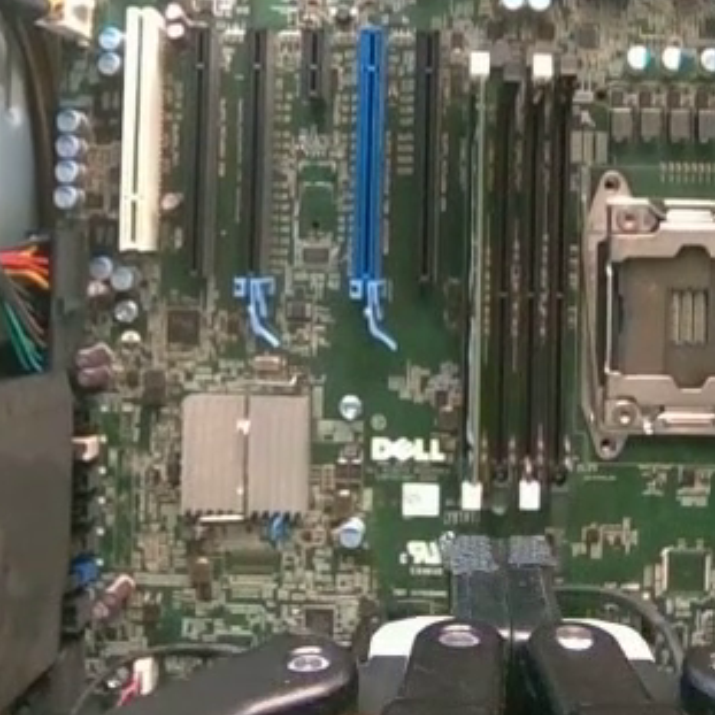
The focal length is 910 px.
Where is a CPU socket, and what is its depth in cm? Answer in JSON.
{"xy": [690, 339], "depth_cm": 32.6}
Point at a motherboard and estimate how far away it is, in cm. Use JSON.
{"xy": [502, 224], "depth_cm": 32.8}
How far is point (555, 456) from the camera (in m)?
0.32
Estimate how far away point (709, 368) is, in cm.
32.6
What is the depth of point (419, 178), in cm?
32.9
